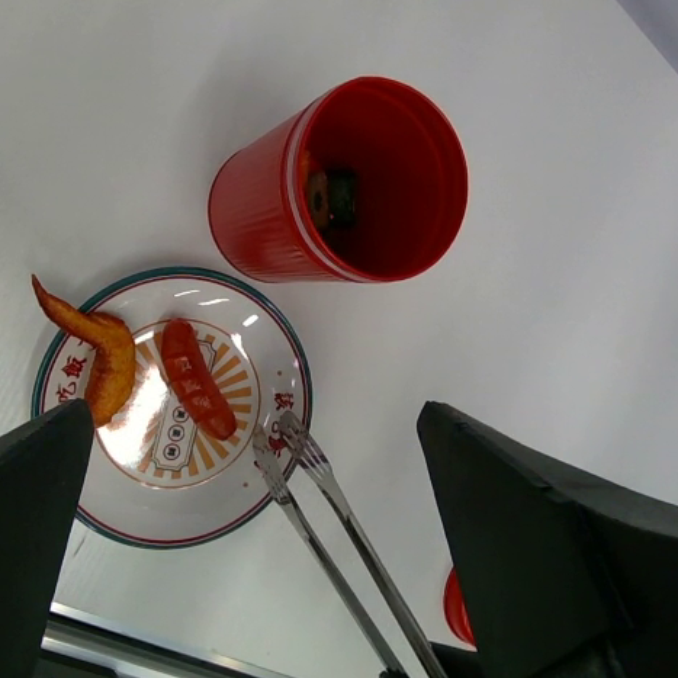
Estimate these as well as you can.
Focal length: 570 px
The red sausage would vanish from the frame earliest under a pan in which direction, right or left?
Right.

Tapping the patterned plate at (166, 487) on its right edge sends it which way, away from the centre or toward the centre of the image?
Away from the centre.

